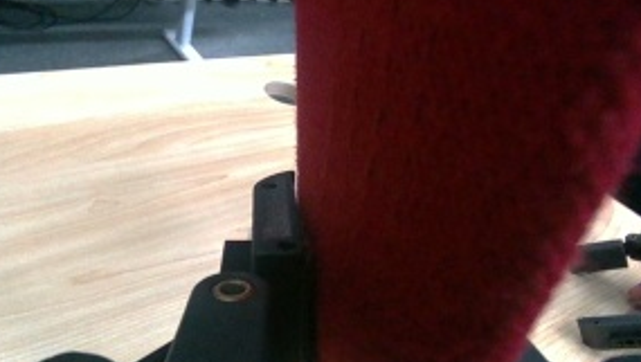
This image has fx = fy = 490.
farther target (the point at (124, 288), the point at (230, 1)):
point at (230, 1)
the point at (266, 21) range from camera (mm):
2236
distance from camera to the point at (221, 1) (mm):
2285
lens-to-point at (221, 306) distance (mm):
69
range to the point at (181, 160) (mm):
382
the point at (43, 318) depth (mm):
243
